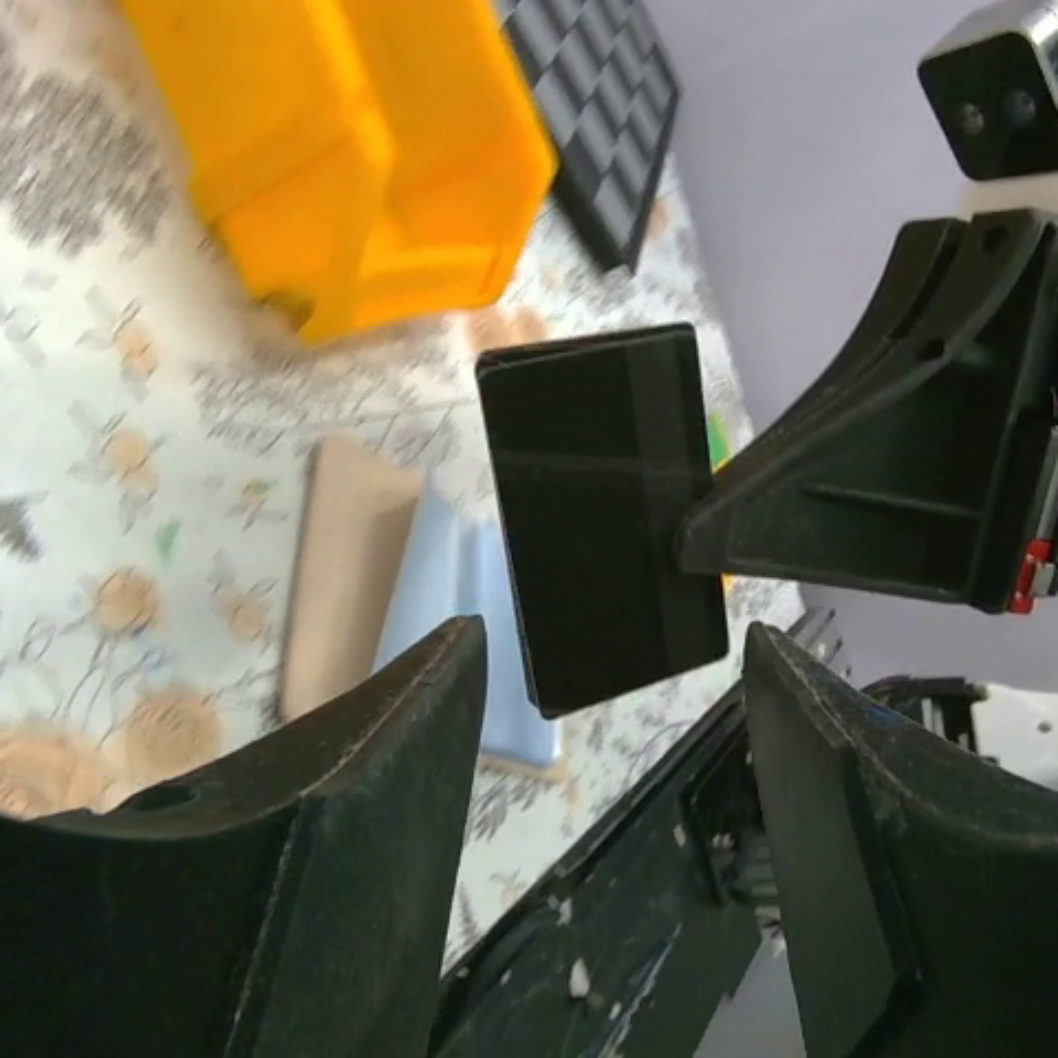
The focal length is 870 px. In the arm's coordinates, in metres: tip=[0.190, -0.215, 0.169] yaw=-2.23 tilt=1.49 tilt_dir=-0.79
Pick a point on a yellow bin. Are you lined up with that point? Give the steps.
Yellow bin: pixel (371, 155)
Where the gripper would land, going straight down: (82, 764)
Error right in the image ≈ -0.018 m (as if seen from straight overhead; perspective puts the point's pixel right of the landing spot)
Error up in the image ≈ 0.163 m
Image right, in the arm's axes = (cos(yaw), sin(yaw)) = (cos(-2.23), sin(-2.23)) = (-0.612, -0.790)
Image up, in the arm's axes = (-sin(yaw), cos(yaw)) = (0.790, -0.612)
Move = error right × image right + error up × image up = -0.018 × (-0.612, -0.790) + 0.163 × (0.790, -0.612) = (0.140, -0.086) m
New position = tip + move = (0.190, -0.215) + (0.140, -0.086) = (0.330, -0.301) m
Distance to move = √(0.140² + (-0.086)²) = 0.164 m
Lined up (within 0.02 m)? 0.164 ≥ 0.02, so no
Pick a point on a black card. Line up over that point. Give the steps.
Black card: pixel (598, 428)
Where the gripper would land, going straight down: (82, 764)
Error right in the image ≈ 0.015 m
Error up in the image ≈ 0.061 m
Image right, in the arm's axes = (cos(yaw), sin(yaw)) = (cos(-2.23), sin(-2.23)) = (-0.612, -0.790)
Image up, in the arm's axes = (-sin(yaw), cos(yaw)) = (0.790, -0.612)
Move = error right × image right + error up × image up = 0.015 × (-0.612, -0.790) + 0.061 × (0.790, -0.612) = (0.039, -0.049) m
New position = tip + move = (0.190, -0.215) + (0.039, -0.049) = (0.229, -0.264) m
Distance to move = √(0.039² + (-0.049)²) = 0.063 m
Lined up already (within 0.02 m)? 0.063 ≥ 0.02, so no
